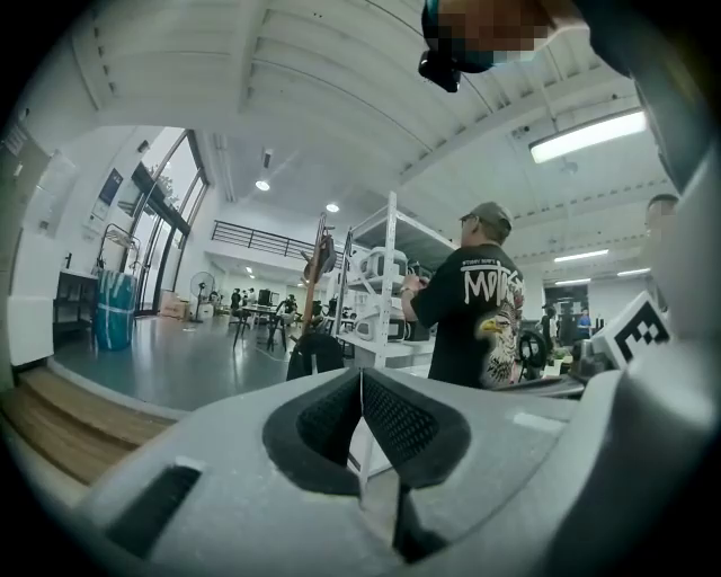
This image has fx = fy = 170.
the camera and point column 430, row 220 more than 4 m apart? no
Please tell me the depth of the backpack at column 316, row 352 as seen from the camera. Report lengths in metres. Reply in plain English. I'd say 0.74 m.
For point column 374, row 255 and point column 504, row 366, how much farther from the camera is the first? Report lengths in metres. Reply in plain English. Roughly 0.70 m farther from the camera.
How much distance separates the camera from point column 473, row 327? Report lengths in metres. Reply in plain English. I'd say 0.50 m.
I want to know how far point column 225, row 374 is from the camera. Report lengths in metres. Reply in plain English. The depth is 1.66 m.
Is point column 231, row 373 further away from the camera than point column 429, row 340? yes
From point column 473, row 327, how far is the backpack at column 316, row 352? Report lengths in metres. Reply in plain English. 0.65 m or so.
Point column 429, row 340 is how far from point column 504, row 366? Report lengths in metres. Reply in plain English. I get 0.91 m.
